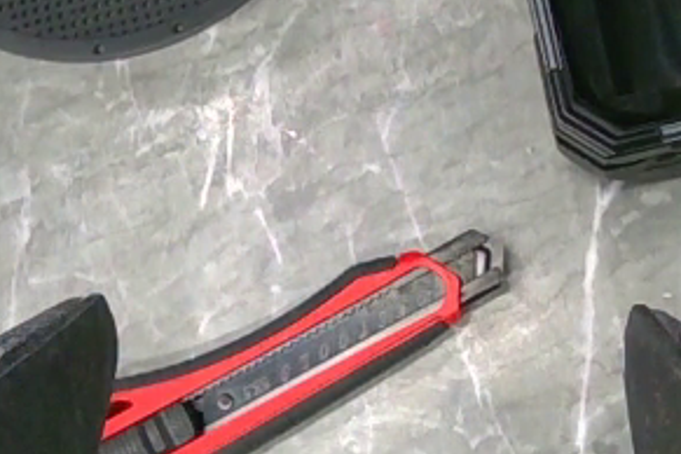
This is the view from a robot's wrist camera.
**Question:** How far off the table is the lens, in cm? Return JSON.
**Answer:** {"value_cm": 32.2}

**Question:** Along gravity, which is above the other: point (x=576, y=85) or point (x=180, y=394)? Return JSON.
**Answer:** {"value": "point (x=576, y=85)"}

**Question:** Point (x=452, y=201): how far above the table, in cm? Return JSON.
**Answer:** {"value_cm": 0.0}

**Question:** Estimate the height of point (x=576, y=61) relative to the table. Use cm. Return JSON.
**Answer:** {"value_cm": 4.1}

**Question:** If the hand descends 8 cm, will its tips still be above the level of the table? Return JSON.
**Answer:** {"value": true}

